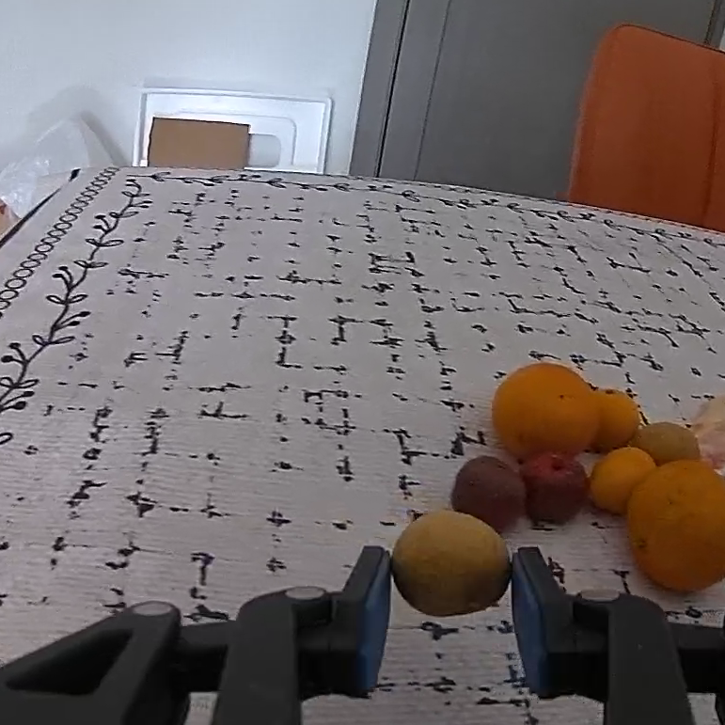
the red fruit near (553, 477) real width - 2.1 centimetres.
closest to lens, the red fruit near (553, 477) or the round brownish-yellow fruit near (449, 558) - The round brownish-yellow fruit.
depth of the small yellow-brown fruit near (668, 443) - 25.6 centimetres.
